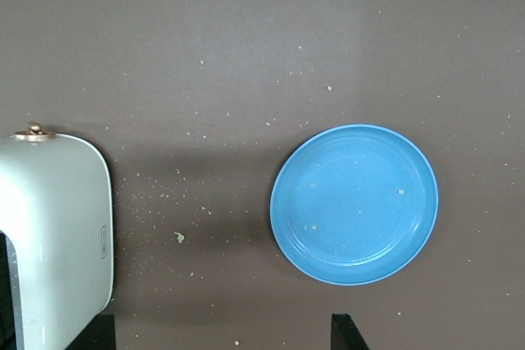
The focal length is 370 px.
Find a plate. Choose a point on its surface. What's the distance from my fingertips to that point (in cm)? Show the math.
Where the fingertips would meet: at (224, 321), depth ≈ 16.4 cm
Plate: at (354, 200), depth ≈ 44.7 cm
Forward = object depth - fingertip depth = 44.7 - 16.4 = 28.3 cm
Right of the fingertips ≈ 14.1 cm
Down from the fingertips ≈ -4.1 cm
Total distance = √(forward² + right² + down²) = √(28.3² + 14.1² + (-4.1)²) = 31.9 cm
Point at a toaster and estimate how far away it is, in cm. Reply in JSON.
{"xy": [27, 195], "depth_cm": 28.5}
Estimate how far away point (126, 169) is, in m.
0.437
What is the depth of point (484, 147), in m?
0.443
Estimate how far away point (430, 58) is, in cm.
41.7
